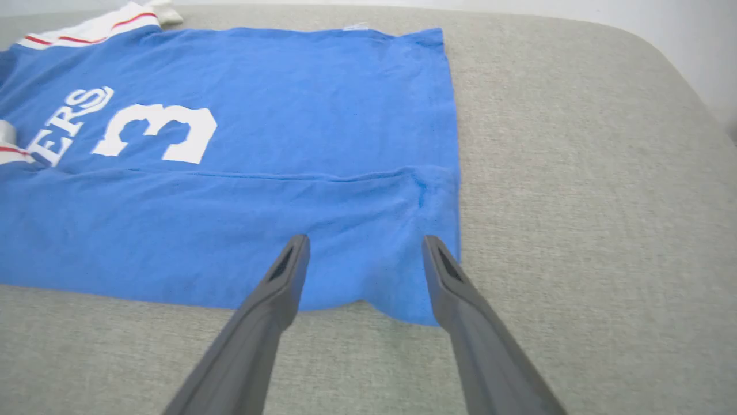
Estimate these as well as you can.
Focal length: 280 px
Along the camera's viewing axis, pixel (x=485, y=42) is 28.8 cm out.
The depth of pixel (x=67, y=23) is 34.9 cm.
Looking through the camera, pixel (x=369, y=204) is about 18.1 cm away.
